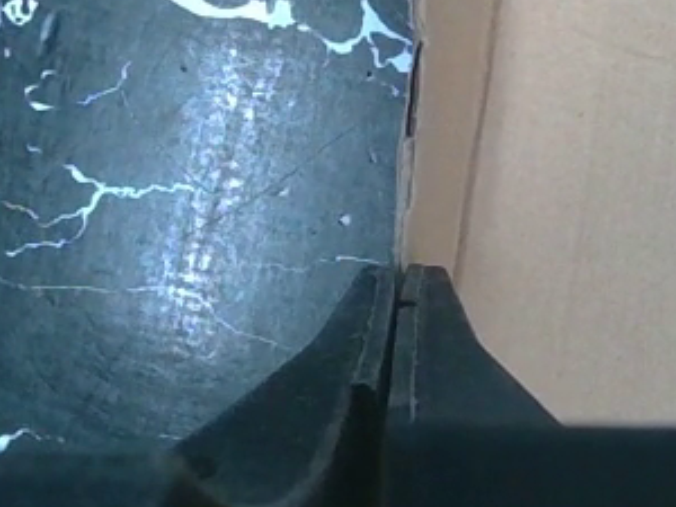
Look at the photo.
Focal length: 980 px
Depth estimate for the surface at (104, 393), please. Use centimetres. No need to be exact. Approximately 21 cm.
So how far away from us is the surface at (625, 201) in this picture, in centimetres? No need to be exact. Approximately 19 cm.
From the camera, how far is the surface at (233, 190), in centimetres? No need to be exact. Approximately 20 cm.
